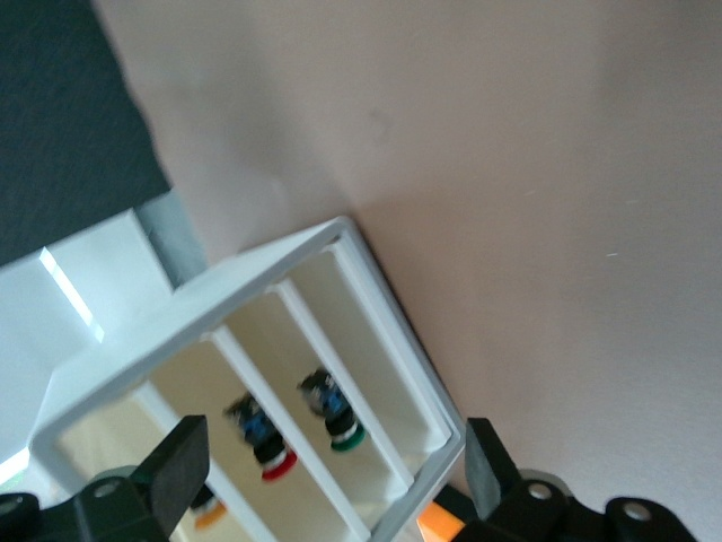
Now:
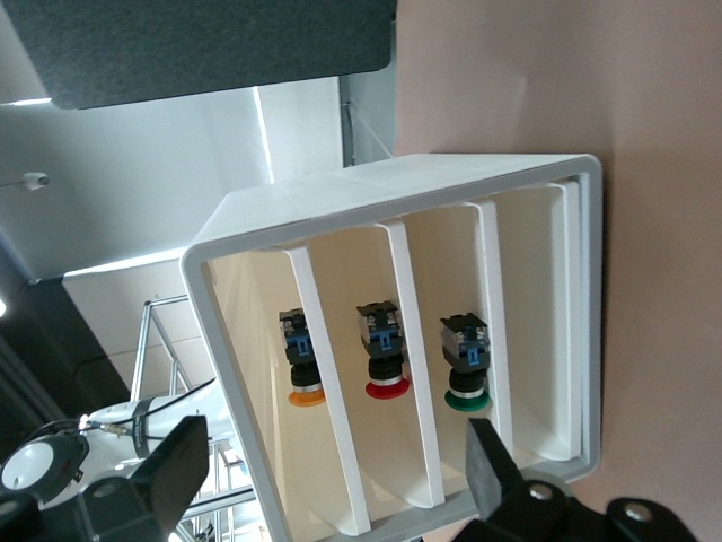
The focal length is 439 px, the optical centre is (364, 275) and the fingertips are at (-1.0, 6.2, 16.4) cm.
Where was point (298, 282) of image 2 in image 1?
[157, 415]
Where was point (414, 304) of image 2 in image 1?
[266, 385]
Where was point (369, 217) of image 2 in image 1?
[194, 332]
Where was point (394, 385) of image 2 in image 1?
[284, 462]
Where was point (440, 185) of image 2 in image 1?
[241, 284]
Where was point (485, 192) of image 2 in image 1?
[278, 274]
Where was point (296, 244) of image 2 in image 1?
[138, 383]
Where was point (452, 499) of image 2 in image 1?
[377, 530]
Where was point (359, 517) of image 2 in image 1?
out of view
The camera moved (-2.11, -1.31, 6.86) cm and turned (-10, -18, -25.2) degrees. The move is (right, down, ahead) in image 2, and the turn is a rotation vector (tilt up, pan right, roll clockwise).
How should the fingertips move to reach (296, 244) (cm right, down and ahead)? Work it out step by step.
Same point in image 1: (138, 383)
Lens distortion: small, but the point shifts too little to triangulate reliably
Estimated depth: about 27.4 cm
Right of the camera = (x - centre x) * depth / focal length = (296 - 364) * 27.4 / 439 = -4.2 cm
Down from the camera = (y - centre y) * depth / focal length = (244 - 275) * 27.4 / 439 = -1.9 cm
From the fingertips = (right, down, depth) - fingertips = (-4.2, -1.9, 27.4) - (-1.0, 6.2, 16.4) = (-3.2, -8.1, 11.0) cm
Would closing now pinch that exact spot? no
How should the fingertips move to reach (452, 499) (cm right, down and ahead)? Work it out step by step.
Same point in image 1: (377, 530)
Lens distortion: small
Without the rotation = (377, 530) rotated by (10, 18, 25.2) degrees = (419, 453)
Shift in y = 453 - 499 = -46 px
Pixels from centre = 453 - 275 = 178 px
Depth = (focal length * move down - pixels from centre * move ahead) / shift = (439 * (-1.31) - 178 * 6.86) / (-46) = (-575.09 - 1221.08) / (-46) = -1796.17 / (-46) = 39.0 cm
Right of the camera: about 7.9 cm
Down from the camera: about 20.0 cm
From the fingertips = (right, down, depth) - fingertips = (7.9, 20.0, 39.0) - (-1.0, 6.2, 16.4) = (8.9, 13.8, 22.6) cm
Would closing now pinch that exact spot? no
